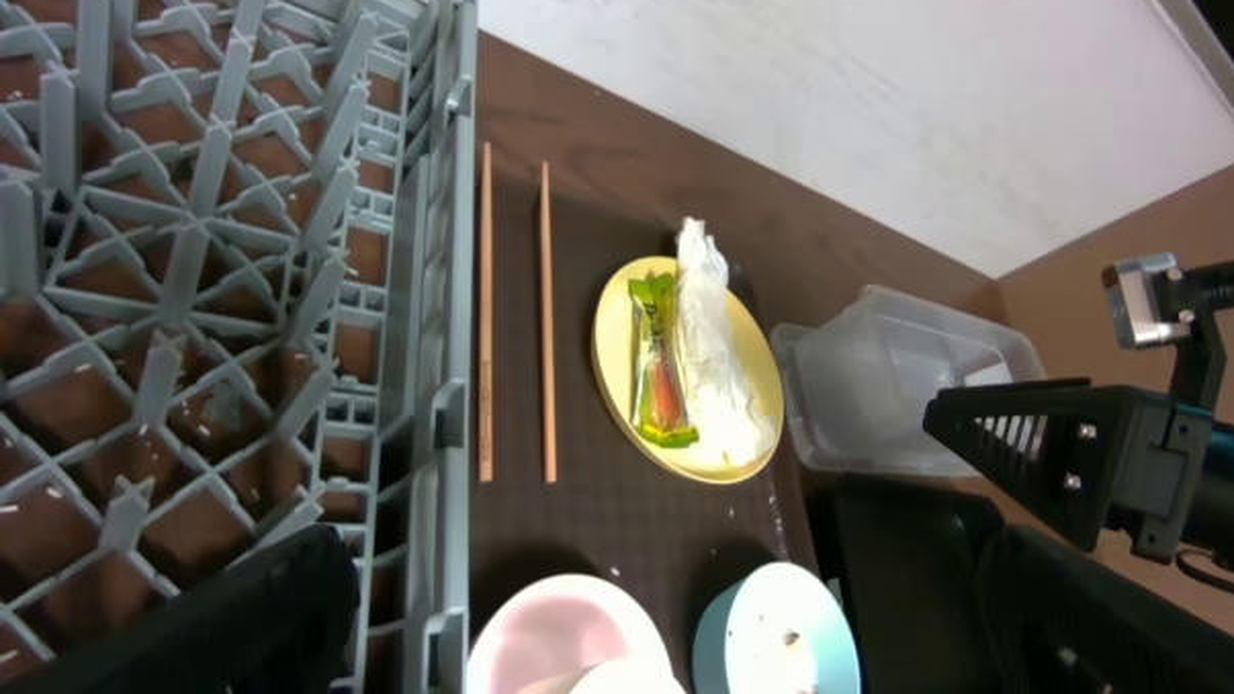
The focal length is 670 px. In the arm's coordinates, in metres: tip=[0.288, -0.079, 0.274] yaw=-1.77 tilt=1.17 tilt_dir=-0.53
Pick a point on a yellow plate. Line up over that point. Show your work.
Yellow plate: at (610, 332)
Spot straight below the gripper: below the picture
Offset right in the picture ≈ 0.158 m
Offset up in the picture ≈ 0.242 m
Picture right, in the arm's axes = (cos(yaw), sin(yaw)) = (cos(-1.77), sin(-1.77)) = (-0.198, -0.980)
Picture up, in the arm's axes = (-sin(yaw), cos(yaw)) = (0.980, -0.198)
Move = offset right * picture right + offset up * picture up = 0.158 * (-0.198, -0.980) + 0.242 * (0.980, -0.198) = (0.206, -0.203) m
Goal = tip + move = (0.288, -0.079) + (0.206, -0.203) = (0.494, -0.282) m
Distance to move = sqrt(0.206^2 + (-0.203)^2) = 0.289 m
Lined up already (within 0.02 m)? 0.289 >= 0.02, so no
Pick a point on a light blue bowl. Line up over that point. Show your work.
Light blue bowl: at (780, 592)
Spot straight below the gripper: below the picture
Offset right in the picture ≈ 0.302 m
Offset up in the picture ≈ 0.080 m
Picture right, in the arm's axes = (cos(yaw), sin(yaw)) = (cos(-1.77), sin(-1.77)) = (-0.198, -0.980)
Picture up, in the arm's axes = (-sin(yaw), cos(yaw)) = (0.980, -0.198)
Move = offset right * picture right + offset up * picture up = 0.302 * (-0.198, -0.980) + 0.080 * (0.980, -0.198) = (0.019, -0.312) m
Goal = tip + move = (0.288, -0.079) + (0.019, -0.312) = (0.307, -0.391) m
Distance to move = sqrt(0.019^2 + (-0.312)^2) = 0.313 m
Lined up already (within 0.02 m)? 0.313 >= 0.02, so no
